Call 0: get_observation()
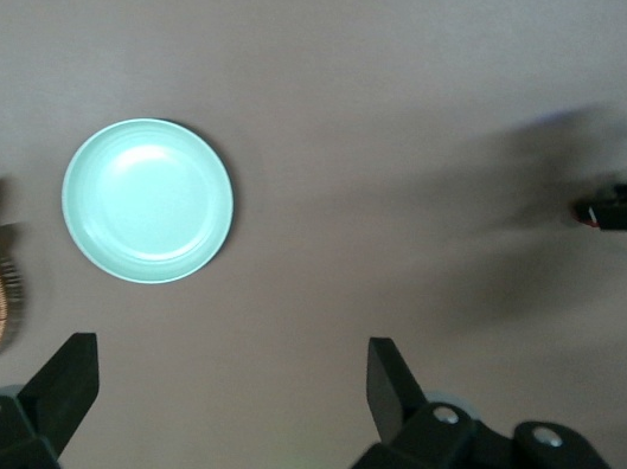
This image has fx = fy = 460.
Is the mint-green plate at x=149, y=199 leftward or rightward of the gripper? left
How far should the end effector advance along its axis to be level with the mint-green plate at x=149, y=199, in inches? 15.5 inches
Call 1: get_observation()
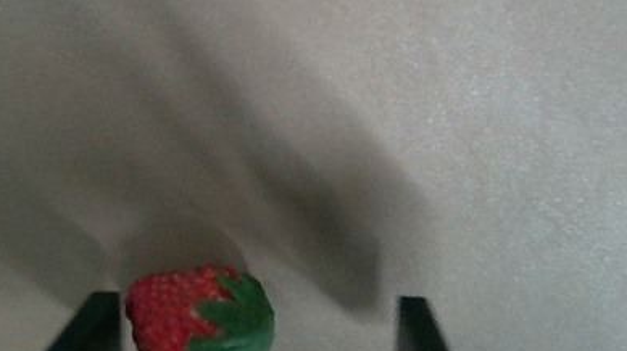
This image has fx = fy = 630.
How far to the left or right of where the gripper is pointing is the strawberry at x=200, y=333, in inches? 0.4 inches left
